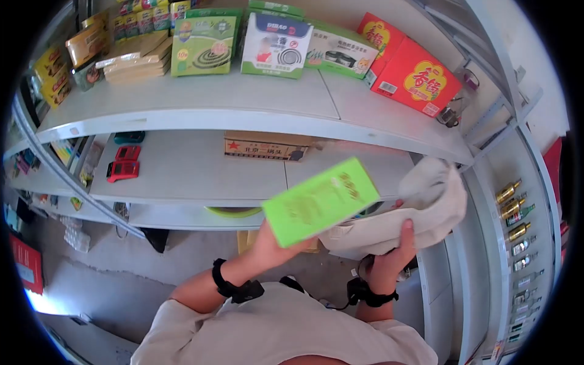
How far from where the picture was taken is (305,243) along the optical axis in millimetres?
287

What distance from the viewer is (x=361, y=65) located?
452mm

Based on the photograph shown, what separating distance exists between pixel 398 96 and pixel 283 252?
23.14 inches

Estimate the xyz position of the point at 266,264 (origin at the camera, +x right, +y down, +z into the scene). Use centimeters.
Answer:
(-4.2, 13.8, 29.1)

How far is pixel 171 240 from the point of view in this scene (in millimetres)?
1184

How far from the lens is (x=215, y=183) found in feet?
2.426

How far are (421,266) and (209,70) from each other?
1.602m

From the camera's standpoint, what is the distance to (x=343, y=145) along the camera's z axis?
2.939ft

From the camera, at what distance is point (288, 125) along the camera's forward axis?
0.363 metres

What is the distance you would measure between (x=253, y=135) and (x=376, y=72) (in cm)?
46.2

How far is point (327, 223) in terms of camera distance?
18.9 cm

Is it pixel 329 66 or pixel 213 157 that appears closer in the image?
pixel 329 66

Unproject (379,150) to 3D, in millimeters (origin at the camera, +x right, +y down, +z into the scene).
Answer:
(450, -161, 882)

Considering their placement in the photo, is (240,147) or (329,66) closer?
(329,66)

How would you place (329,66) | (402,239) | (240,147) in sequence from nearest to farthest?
(402,239) < (329,66) < (240,147)

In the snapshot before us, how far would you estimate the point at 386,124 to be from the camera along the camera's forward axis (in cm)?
57.8

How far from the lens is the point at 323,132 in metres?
0.382

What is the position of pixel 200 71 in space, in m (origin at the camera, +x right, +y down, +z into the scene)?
(-0.189, -0.229, 0.305)

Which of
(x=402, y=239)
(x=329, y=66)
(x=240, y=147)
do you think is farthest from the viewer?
(x=240, y=147)

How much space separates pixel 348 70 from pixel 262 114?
1.063 feet

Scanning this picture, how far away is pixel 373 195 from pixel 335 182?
0.152 feet

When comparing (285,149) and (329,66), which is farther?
(285,149)

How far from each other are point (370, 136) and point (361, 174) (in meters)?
0.263
